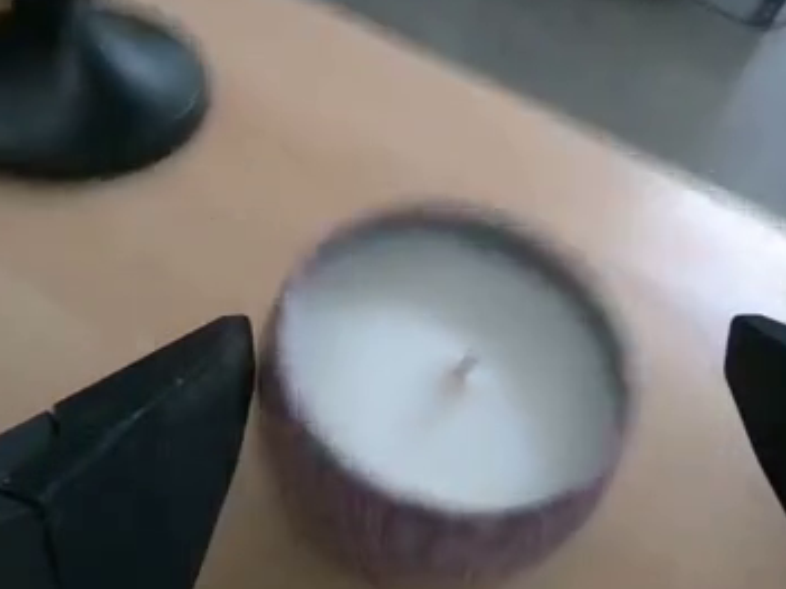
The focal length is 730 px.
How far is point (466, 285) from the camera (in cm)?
13.1
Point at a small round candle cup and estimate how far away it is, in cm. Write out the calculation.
Position in the image: (446, 388)
Endpoints: (445, 207), (445, 581)
Size in the image = 581 - 207 = 374 px
True size ≈ 6.3 cm
Distance = focal length * true size / size in the image = 730 * 6.3 / 374 = 12.3 cm
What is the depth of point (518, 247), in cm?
13.4
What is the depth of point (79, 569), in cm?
6.3
